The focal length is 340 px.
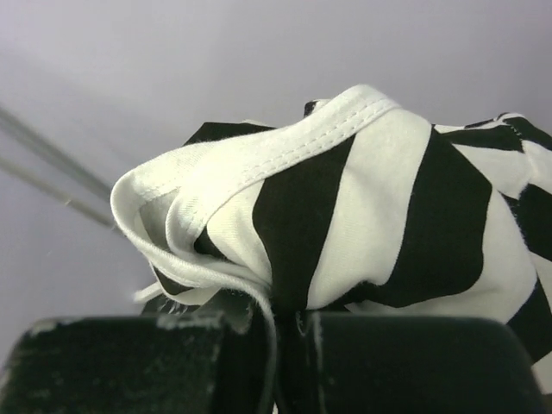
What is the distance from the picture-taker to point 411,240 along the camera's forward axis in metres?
0.087

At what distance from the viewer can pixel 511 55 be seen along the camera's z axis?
348mm

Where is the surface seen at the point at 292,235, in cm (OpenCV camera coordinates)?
(0.3, 0.6, 8.6)

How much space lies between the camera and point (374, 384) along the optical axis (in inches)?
1.16

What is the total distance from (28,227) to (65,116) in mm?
272

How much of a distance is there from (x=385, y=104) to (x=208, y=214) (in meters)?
0.059

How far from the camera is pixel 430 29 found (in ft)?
1.139

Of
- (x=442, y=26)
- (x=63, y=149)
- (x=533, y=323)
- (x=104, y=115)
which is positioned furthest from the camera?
(x=63, y=149)

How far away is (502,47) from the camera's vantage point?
344mm

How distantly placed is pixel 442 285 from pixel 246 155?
0.064 m

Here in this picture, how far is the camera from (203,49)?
44.2 cm

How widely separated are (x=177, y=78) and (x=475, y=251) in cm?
50.1

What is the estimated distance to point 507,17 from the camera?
1.050 ft

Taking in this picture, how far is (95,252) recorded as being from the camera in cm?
85.1

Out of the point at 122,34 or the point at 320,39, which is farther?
the point at 122,34

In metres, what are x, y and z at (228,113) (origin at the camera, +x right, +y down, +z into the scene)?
(-0.079, -0.153, 0.532)

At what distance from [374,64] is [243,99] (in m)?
0.194

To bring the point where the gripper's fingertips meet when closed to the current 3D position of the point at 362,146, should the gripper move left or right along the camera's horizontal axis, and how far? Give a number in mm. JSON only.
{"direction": "right", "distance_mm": 25}

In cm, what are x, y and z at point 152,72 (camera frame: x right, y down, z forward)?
(-18.9, -20.6, 49.7)

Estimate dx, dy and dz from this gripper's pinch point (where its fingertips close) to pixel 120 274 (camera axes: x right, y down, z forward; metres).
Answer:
(-0.425, 0.152, 0.751)

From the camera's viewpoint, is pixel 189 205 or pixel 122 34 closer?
pixel 189 205

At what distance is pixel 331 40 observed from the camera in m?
0.386

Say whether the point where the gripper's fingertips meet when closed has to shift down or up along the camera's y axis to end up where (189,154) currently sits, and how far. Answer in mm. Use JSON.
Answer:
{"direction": "up", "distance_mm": 36}

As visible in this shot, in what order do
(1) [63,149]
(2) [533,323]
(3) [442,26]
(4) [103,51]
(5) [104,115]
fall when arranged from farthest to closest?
(1) [63,149] → (5) [104,115] → (4) [103,51] → (3) [442,26] → (2) [533,323]

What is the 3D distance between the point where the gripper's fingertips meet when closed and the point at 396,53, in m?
0.331

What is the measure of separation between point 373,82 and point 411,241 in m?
0.380

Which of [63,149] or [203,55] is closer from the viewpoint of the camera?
[203,55]
